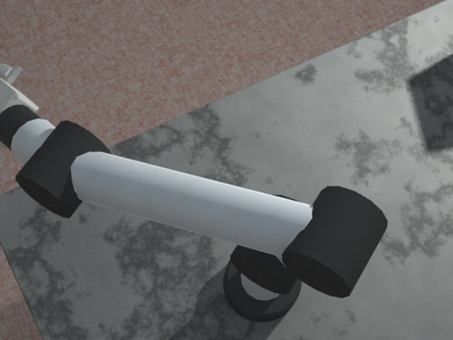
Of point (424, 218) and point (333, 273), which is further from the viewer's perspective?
point (424, 218)

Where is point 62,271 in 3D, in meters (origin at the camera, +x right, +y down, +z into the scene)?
(-0.217, 0.134, 0.988)

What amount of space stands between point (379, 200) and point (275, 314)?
9.38 inches

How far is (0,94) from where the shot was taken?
92.3 centimetres

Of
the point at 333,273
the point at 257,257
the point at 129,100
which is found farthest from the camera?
the point at 129,100

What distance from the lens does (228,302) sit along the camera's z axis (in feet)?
3.22

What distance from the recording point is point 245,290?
961 millimetres

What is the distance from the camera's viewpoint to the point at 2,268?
1913 millimetres

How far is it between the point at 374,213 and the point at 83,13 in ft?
5.59

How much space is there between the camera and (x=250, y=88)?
44.40 inches

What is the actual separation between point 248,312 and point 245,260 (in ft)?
0.52

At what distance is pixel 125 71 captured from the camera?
218.2 centimetres

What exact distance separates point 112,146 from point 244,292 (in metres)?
0.29

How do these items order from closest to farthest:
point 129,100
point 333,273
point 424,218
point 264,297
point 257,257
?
point 333,273 → point 257,257 → point 264,297 → point 424,218 → point 129,100

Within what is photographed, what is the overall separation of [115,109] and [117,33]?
0.26 m

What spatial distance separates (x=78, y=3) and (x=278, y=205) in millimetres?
1682

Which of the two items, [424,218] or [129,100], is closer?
[424,218]

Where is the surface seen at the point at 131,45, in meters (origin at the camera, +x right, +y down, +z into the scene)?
(-0.283, -0.369, 2.221)

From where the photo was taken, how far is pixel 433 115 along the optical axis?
1132 millimetres

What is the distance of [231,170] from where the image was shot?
1.07 m

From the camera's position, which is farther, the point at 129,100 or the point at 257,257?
the point at 129,100

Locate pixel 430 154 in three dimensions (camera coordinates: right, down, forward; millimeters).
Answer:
(302, -24, 1104)

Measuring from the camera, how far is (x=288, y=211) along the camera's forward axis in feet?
2.46
